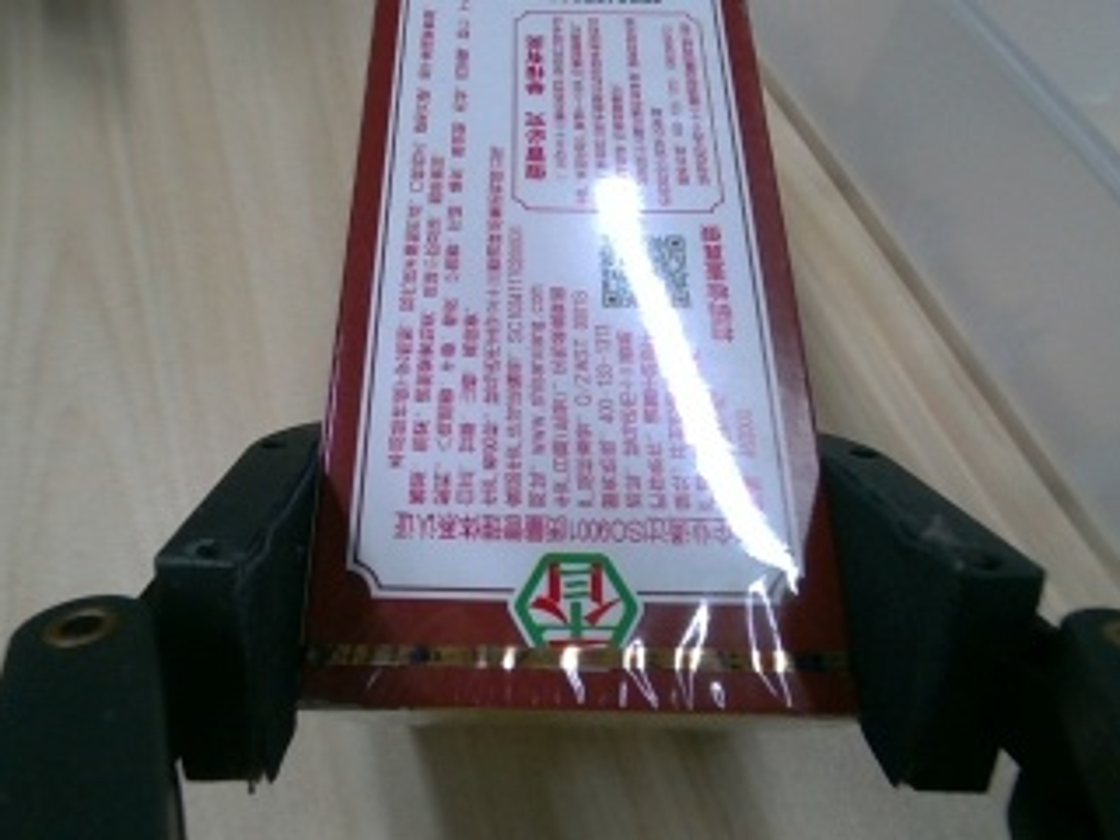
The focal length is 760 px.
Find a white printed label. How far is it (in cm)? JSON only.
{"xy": [572, 428], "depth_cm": 8.0}
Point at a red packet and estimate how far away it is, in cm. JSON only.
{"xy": [572, 551], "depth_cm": 7.6}
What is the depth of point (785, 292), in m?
0.085
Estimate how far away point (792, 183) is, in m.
0.163
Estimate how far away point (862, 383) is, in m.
0.142
